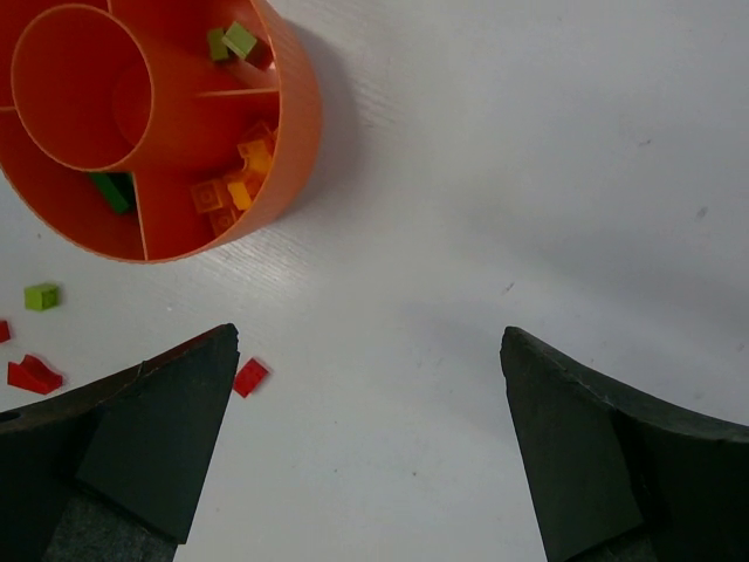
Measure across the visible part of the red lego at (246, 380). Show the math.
Real size ~ 2.6 cm
Edges: (236, 391), (262, 365)
Size in pixels = sqrt((262 - 236)**2 + (391 - 365)**2) = 37 px
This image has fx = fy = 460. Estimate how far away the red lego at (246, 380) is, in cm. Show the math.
Distance from the camera = focal length * real size / size in pixels = 460 * 2.6 / 37 = 32.3 cm
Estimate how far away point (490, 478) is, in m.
0.326
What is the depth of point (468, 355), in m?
0.308
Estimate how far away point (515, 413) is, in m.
0.133
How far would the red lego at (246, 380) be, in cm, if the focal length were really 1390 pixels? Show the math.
Distance from the camera = focal length * real size / size in pixels = 1390 * 2.6 / 37 = 97.7 cm
